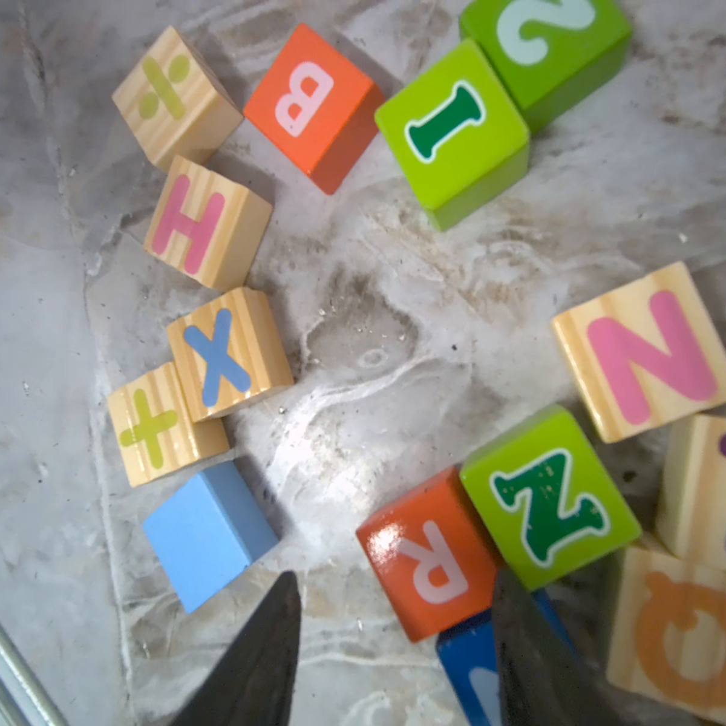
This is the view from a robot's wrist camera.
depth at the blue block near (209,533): 0.120 m.
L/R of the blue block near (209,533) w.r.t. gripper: Left.
